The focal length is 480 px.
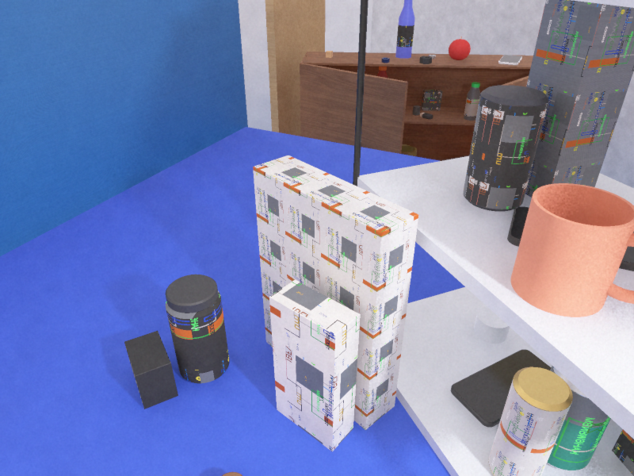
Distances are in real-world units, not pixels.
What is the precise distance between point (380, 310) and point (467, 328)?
28.2 cm

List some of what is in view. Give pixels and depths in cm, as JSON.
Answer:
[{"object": "box", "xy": [315, 362], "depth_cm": 50.8}, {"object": "can", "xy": [504, 146], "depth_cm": 48.6}]

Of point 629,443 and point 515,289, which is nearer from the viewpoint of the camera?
point 515,289

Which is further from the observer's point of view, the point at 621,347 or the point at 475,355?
the point at 475,355

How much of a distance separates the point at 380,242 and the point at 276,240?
0.179 meters

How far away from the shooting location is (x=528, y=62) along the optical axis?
1780mm

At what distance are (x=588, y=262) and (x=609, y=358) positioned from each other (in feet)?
0.226

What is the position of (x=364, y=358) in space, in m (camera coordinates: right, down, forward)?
(0.052, 0.133, 0.532)

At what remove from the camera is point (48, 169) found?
95.8 cm

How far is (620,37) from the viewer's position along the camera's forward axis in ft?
1.503

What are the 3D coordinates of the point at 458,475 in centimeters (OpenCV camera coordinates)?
(15.4, 25.8, 52.2)

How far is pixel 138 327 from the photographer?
744 mm

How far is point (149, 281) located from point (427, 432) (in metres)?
0.530

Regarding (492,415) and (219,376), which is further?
(219,376)

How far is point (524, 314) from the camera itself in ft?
1.256

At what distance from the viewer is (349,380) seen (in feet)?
1.730

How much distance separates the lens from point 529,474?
1.598ft

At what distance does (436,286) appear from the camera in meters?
0.830
